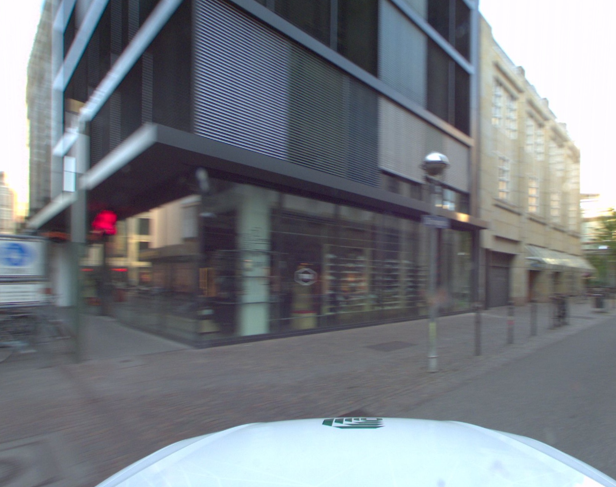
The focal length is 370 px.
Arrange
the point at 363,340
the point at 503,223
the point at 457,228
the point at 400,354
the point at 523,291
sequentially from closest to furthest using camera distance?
the point at 400,354 → the point at 363,340 → the point at 457,228 → the point at 503,223 → the point at 523,291

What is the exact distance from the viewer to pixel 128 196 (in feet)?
38.1

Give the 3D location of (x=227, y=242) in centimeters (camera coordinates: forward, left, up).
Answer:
(2177, 449, -1)

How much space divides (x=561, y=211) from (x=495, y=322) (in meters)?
21.4

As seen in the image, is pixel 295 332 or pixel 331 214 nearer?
pixel 295 332

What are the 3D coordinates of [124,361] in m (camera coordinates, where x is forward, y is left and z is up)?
(6.72, 3.19, -2.07)

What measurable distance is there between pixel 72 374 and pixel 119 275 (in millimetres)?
7388

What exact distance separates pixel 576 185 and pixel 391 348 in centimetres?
3233

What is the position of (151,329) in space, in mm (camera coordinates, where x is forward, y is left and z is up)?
(10218, 4139, -2314)

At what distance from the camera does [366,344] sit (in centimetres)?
810

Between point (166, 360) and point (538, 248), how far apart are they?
75.8 ft

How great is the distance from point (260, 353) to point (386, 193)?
637 centimetres

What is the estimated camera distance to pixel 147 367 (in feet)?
20.6

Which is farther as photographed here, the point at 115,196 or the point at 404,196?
the point at 404,196

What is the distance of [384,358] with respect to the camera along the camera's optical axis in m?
6.79

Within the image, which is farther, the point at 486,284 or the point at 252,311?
the point at 486,284

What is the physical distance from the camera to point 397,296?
50.0 ft

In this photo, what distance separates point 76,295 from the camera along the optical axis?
679cm

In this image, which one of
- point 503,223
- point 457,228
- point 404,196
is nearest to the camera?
point 404,196

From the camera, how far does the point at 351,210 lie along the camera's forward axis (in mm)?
11632

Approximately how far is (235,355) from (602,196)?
2046 inches

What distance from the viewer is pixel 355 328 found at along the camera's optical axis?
10.4 meters

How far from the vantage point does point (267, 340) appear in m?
8.52
